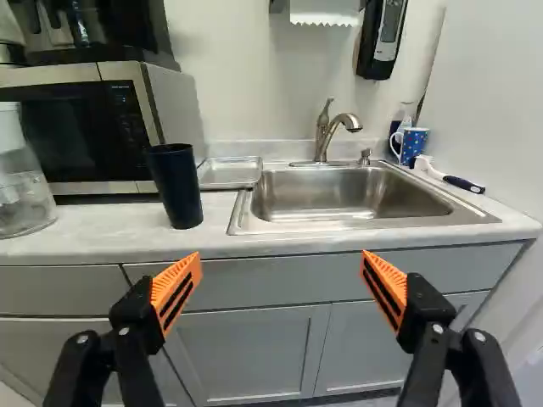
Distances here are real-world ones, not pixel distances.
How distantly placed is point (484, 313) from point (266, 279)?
2.150 ft

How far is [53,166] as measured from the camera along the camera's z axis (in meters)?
0.487

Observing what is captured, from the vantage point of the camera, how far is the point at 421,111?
826 mm

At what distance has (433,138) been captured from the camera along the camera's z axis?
76.7cm

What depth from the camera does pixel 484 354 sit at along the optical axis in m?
0.090

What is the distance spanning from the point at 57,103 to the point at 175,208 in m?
0.353

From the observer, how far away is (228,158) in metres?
0.881

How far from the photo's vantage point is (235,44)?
73.3 cm

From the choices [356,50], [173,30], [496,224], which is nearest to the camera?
[496,224]

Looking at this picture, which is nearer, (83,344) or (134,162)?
(83,344)

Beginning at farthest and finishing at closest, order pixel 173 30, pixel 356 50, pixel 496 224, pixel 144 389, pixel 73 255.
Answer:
pixel 356 50
pixel 173 30
pixel 496 224
pixel 73 255
pixel 144 389

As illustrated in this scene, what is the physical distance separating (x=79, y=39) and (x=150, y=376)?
76.0cm

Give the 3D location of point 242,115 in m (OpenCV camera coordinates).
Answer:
(-0.156, -0.405, 0.851)

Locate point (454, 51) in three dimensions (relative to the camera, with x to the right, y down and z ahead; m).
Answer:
(0.587, -0.539, 0.653)

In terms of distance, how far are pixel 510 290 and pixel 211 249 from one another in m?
0.757

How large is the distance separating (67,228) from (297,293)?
54.5 centimetres

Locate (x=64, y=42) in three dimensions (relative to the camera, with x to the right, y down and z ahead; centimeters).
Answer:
(-50.9, -40.0, 44.6)

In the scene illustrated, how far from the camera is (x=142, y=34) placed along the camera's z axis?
507 mm

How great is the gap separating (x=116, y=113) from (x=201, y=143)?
0.362 m

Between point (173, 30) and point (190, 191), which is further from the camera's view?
point (173, 30)

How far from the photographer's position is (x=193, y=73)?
0.762 m

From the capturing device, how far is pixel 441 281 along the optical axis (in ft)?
1.639

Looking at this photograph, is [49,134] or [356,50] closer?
[49,134]
